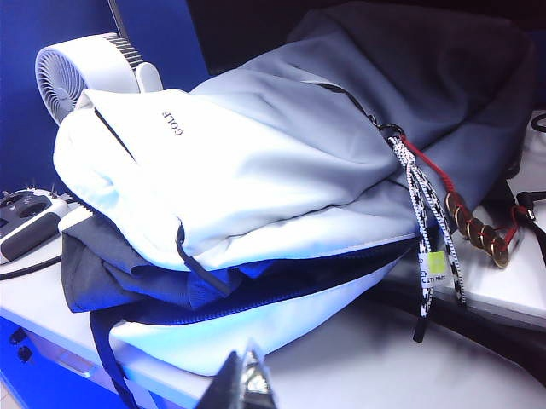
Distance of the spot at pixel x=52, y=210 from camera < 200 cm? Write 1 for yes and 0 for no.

1

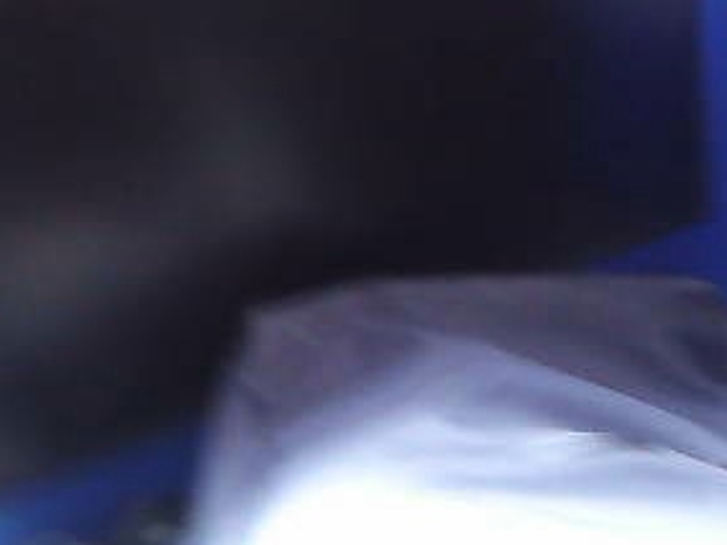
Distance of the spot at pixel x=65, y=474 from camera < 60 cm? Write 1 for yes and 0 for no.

0

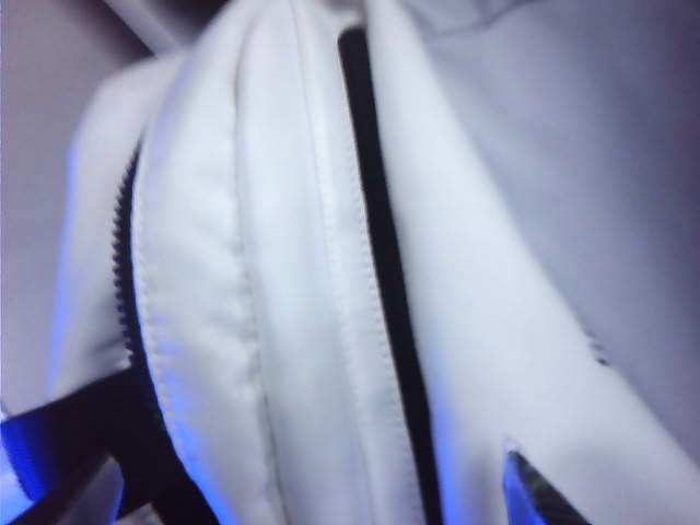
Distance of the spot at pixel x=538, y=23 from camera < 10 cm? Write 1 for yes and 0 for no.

0

